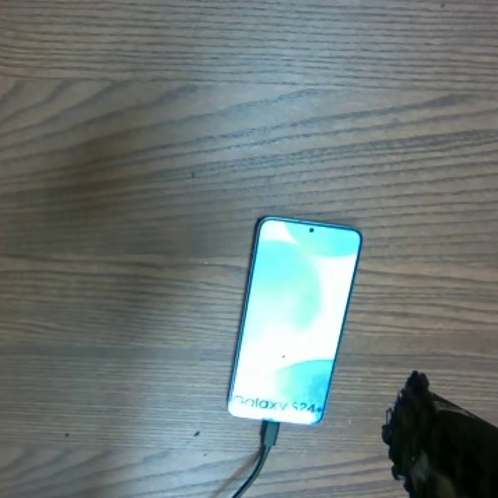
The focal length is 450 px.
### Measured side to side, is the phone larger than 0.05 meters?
yes

